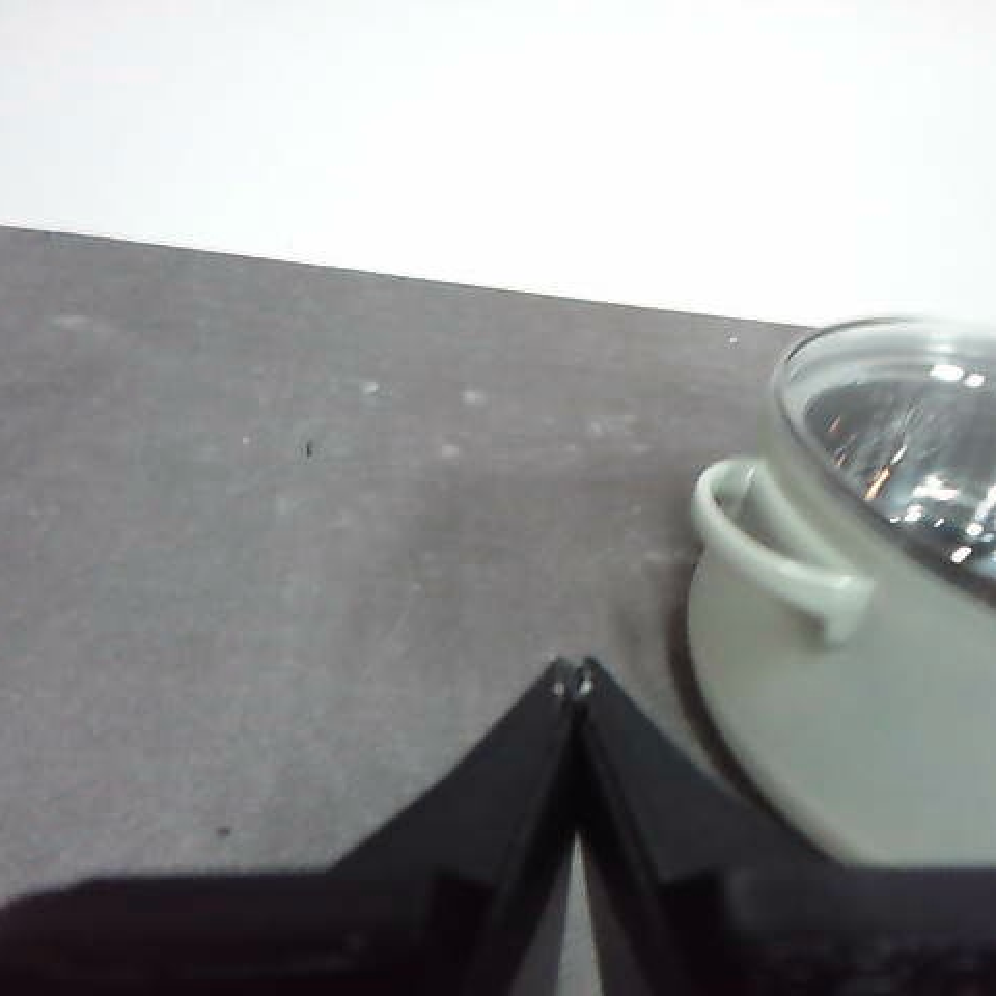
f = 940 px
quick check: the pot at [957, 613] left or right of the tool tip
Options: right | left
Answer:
right
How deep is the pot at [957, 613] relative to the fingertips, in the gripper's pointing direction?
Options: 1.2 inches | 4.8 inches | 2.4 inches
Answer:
4.8 inches
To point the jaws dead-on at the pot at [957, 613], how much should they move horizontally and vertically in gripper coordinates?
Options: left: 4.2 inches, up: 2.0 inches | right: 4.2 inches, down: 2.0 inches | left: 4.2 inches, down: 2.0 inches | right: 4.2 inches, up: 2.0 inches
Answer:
right: 4.2 inches, down: 2.0 inches
